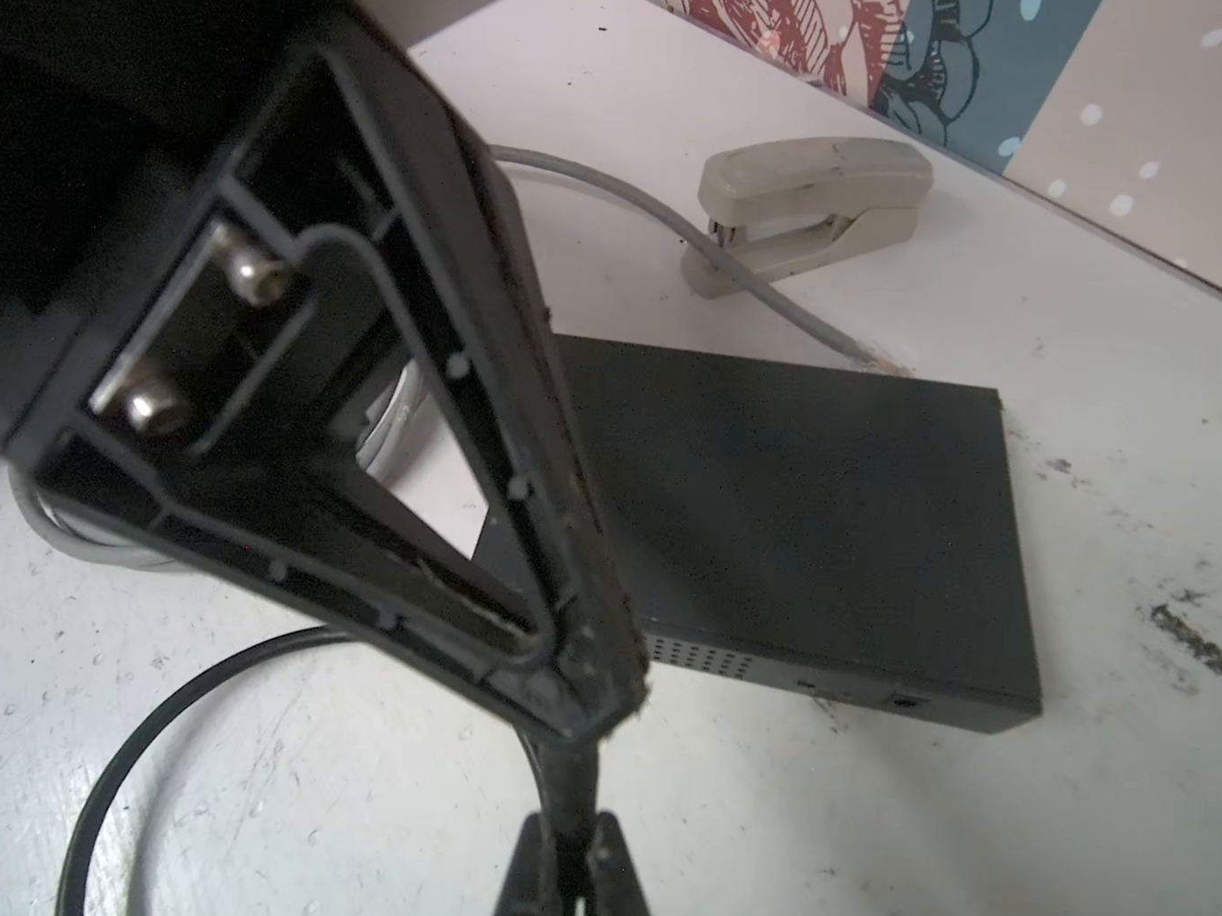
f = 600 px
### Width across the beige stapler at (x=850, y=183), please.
0.051 m or so.

